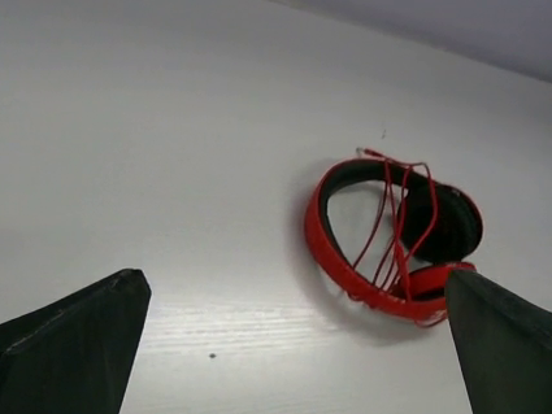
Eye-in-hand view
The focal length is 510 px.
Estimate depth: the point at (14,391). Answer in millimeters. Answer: Approximately 87 mm
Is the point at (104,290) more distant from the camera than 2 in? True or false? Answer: True
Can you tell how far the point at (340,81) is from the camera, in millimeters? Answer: Approximately 647 mm
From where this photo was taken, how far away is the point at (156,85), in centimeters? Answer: Approximately 52.8 cm
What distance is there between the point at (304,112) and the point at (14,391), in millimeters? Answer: Approximately 532 mm
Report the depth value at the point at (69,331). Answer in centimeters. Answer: Approximately 10.6 cm
